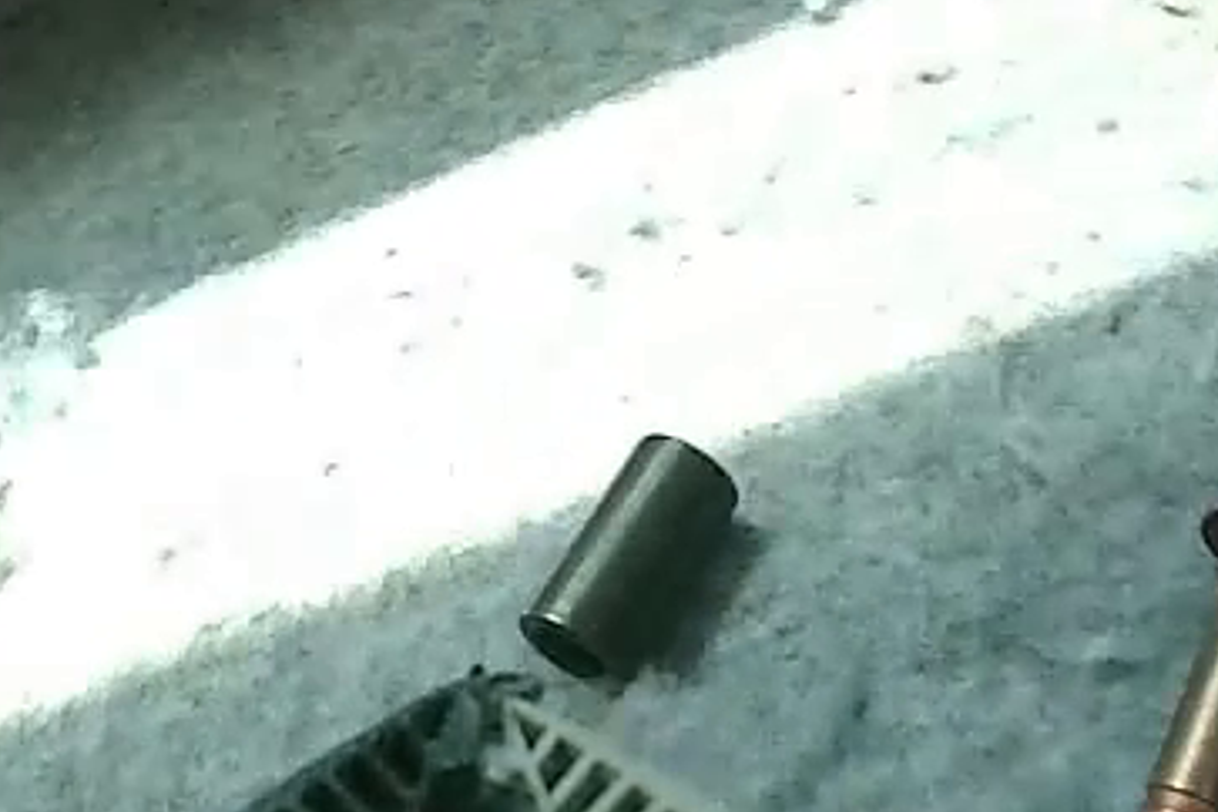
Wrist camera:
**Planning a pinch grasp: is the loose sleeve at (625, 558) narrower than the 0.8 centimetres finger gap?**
No

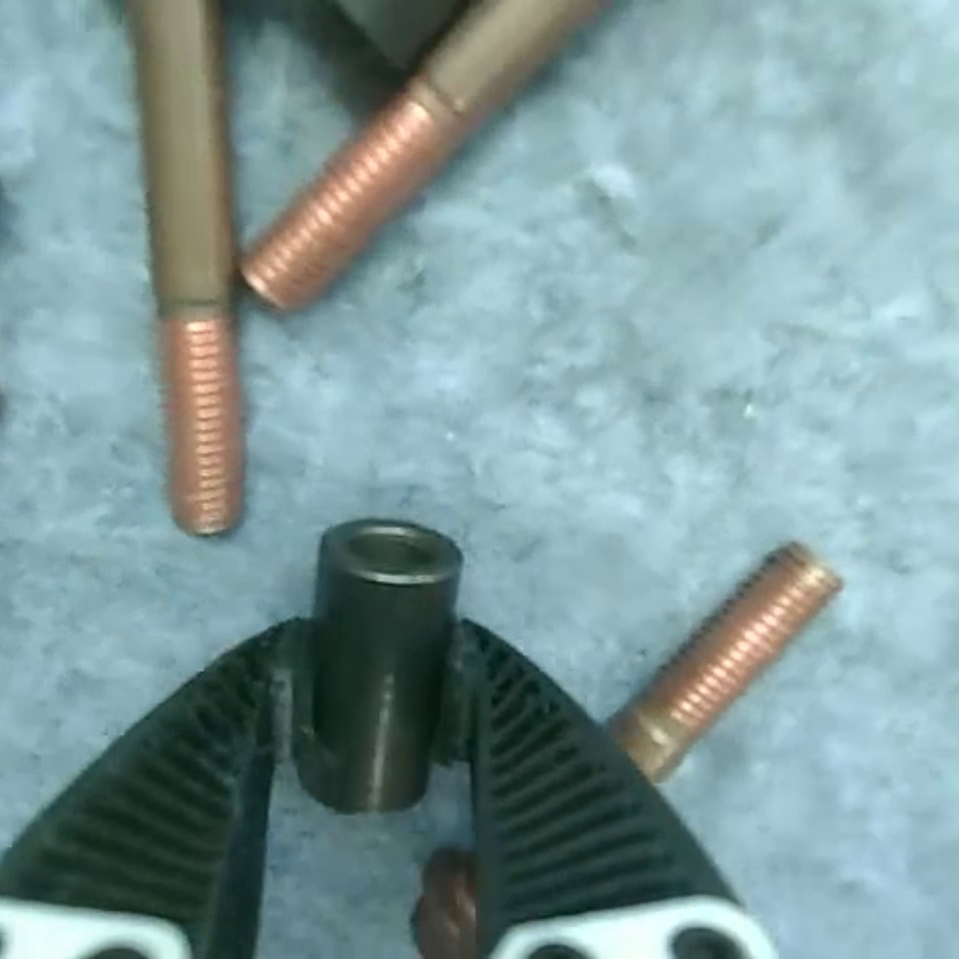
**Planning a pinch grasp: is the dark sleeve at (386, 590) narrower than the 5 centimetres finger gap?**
Yes

